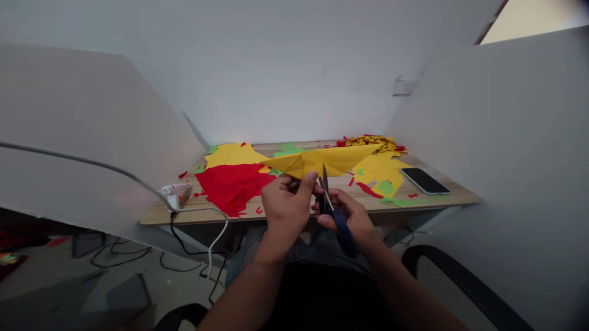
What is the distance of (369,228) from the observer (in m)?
0.20

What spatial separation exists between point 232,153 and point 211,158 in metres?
0.10

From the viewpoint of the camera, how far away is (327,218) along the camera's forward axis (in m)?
0.19

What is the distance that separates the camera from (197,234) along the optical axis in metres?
0.78

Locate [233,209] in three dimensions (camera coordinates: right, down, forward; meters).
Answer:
(-0.176, 0.170, 0.429)

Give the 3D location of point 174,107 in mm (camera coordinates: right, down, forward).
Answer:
(-578, -373, 706)

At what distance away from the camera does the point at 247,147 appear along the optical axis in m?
0.81

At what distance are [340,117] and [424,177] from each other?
0.58 m

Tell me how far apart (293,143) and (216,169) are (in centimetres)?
42.7

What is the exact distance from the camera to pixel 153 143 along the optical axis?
2.245 ft

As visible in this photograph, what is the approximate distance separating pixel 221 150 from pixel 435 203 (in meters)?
0.91

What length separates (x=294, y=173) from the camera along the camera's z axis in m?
0.19

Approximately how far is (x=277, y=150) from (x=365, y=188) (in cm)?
47.0

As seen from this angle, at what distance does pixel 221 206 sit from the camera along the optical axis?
1.435ft

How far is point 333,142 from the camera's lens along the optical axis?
2.740 feet

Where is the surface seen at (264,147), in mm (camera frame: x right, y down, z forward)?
(-162, -128, 799)

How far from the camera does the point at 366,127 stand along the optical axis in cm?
87.2
